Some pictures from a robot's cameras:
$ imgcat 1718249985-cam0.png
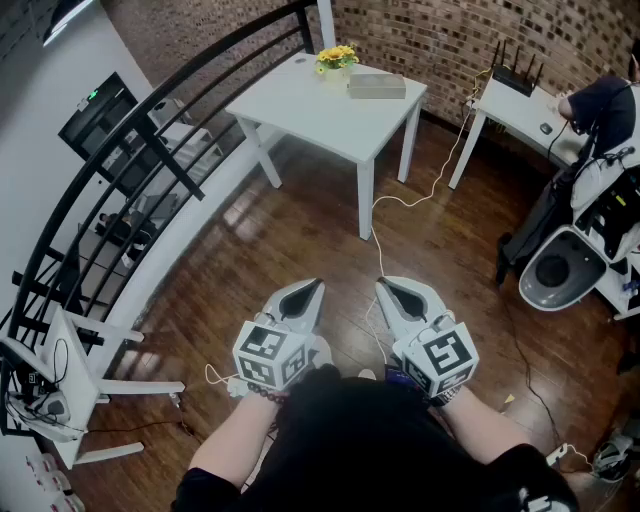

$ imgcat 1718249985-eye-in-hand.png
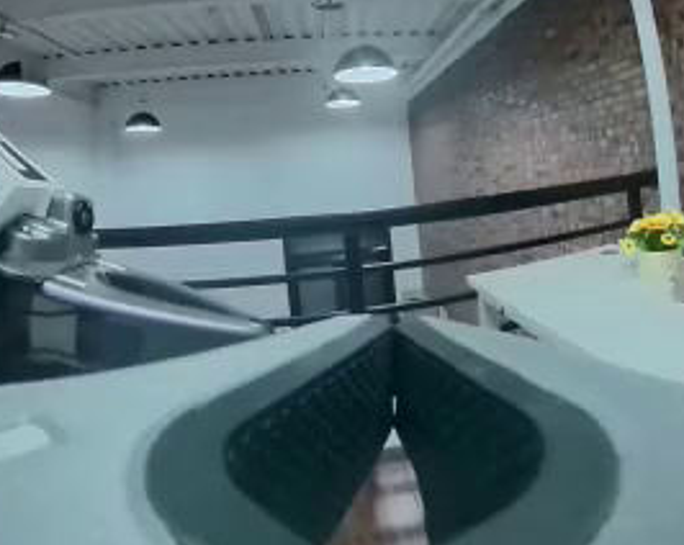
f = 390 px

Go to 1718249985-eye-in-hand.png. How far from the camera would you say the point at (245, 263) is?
5.97 m

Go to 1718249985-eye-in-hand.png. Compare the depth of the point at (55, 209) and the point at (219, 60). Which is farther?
the point at (219, 60)

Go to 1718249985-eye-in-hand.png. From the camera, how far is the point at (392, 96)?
5.21 m

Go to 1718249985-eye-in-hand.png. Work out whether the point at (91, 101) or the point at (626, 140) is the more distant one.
the point at (91, 101)

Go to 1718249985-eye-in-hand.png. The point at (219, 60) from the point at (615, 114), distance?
4.38 m

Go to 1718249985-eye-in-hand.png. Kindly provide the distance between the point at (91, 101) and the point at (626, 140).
6.46 m

